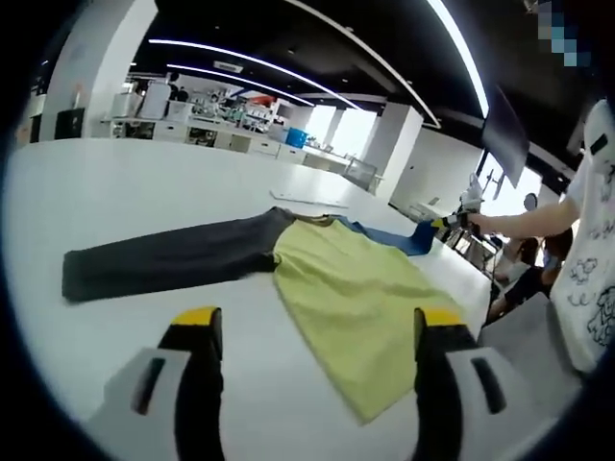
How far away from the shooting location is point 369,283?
0.318 metres

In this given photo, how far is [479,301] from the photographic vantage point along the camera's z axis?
40.8cm

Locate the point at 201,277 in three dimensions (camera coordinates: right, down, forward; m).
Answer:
(-0.139, 0.064, 0.210)

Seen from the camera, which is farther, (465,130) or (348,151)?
(348,151)

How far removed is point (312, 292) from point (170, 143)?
0.957 m

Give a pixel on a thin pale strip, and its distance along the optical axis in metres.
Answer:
[307,200], 0.631 metres

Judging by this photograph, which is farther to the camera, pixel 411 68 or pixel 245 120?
pixel 245 120

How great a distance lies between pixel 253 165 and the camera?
80.7 centimetres

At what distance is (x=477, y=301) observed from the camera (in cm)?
40.4

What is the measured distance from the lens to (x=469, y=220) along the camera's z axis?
19.39 inches

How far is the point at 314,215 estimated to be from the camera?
53.4 cm

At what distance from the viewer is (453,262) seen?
0.625m

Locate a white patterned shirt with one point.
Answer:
(596, 269)

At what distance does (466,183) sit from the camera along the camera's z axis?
3.861 meters

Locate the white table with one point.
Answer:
[125,183]

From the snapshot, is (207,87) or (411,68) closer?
(411,68)

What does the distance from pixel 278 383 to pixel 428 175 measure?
219.10 inches

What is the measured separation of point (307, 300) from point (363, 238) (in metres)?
0.279

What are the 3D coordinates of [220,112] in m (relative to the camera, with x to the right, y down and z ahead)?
(-2.802, -3.250, 4.768)

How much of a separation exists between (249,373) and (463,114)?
16.363ft
